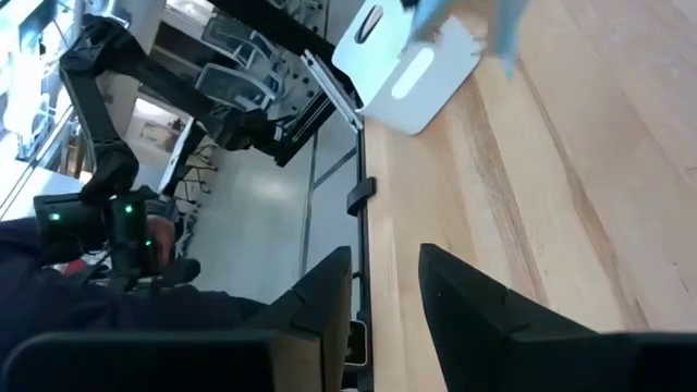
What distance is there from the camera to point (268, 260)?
2862mm

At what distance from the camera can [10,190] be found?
3.797 m

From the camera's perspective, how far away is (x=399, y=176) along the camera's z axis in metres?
0.420

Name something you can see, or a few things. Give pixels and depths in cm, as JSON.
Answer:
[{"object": "white bin", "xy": [408, 63], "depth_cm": 34.9}]

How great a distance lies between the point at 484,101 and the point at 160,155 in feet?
16.961

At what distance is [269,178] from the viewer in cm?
360.5

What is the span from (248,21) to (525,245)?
0.466 meters

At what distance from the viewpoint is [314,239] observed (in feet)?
7.752

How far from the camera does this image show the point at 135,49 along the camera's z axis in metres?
0.584

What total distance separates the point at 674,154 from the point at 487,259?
135 mm

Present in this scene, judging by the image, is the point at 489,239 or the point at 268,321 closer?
the point at 268,321

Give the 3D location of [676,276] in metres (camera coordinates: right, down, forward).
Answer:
(0.173, 0.041, 0.185)

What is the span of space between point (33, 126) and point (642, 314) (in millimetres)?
5483

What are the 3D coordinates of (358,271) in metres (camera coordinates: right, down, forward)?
(0.011, 0.087, 0.420)

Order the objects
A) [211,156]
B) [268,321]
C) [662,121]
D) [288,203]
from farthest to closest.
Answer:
[211,156], [288,203], [662,121], [268,321]

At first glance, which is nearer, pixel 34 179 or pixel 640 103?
pixel 640 103

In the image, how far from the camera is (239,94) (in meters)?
3.281

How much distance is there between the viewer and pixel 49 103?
4.085 meters
